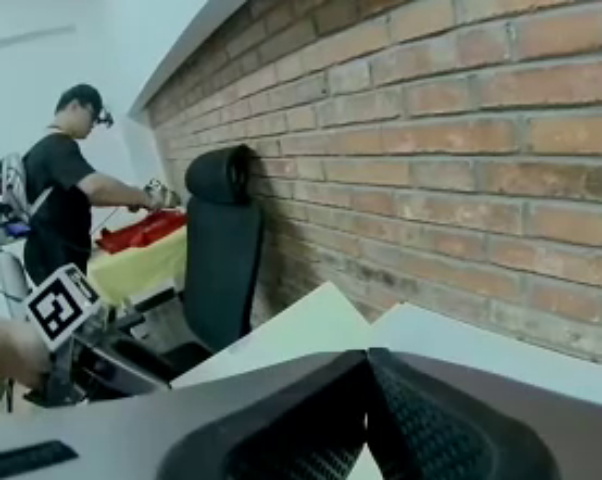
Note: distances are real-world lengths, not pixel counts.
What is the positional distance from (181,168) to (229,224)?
0.993 metres

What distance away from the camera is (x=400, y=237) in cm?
60.1

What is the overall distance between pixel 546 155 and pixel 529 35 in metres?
0.150

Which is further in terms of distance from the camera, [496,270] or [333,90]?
[333,90]

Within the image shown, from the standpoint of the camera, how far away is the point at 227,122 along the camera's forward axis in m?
1.065

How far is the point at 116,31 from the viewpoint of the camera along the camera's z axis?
5.047 feet

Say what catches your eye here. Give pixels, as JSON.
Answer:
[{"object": "person", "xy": [72, 200]}]

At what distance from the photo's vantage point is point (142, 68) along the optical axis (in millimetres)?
1215

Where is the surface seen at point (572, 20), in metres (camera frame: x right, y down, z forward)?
(0.285, -0.232, 0.227)

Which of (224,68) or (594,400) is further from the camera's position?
(224,68)

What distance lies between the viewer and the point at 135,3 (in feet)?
3.402

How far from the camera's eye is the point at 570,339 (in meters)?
0.385

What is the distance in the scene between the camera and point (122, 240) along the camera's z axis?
1581 mm

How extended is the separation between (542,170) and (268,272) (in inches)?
41.09

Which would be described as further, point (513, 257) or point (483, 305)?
point (483, 305)

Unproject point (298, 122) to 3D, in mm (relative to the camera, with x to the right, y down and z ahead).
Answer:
(-10, -267, 724)

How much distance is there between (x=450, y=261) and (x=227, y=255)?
26.02 inches

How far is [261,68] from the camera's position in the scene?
0.764 m
